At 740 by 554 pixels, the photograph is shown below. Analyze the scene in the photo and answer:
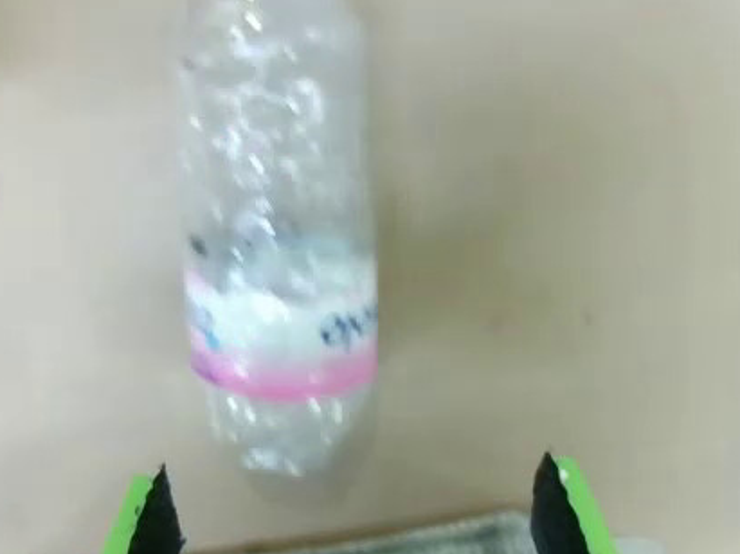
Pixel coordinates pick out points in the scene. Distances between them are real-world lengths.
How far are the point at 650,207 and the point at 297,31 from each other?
0.130 m

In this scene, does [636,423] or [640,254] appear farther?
[636,423]

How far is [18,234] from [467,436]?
178 millimetres

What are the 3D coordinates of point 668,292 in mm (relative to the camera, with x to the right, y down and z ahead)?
(107, 4, 220)

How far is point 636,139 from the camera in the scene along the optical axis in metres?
0.202

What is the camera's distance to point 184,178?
204mm

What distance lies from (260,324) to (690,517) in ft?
0.688

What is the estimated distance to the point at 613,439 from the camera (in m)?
0.238

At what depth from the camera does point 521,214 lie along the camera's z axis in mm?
210

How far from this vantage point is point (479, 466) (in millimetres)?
240

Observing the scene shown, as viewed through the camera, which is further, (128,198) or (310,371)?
(128,198)

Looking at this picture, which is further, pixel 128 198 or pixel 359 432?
pixel 359 432

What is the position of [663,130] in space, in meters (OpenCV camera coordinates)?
(0.098, -0.049, 0.201)

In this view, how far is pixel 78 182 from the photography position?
0.204 m

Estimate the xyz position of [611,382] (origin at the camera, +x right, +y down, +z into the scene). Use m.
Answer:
(0.089, 0.038, 0.230)

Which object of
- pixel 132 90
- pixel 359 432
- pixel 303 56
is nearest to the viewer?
pixel 303 56

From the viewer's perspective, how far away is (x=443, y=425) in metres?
0.235

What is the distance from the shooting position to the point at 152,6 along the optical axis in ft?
0.612

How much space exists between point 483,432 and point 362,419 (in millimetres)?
45

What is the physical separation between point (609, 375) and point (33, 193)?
0.214 meters

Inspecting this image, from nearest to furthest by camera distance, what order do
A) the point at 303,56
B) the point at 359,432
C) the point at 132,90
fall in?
the point at 303,56 < the point at 132,90 < the point at 359,432

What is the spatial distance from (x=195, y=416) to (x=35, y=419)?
0.068m

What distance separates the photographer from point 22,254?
0.694ft
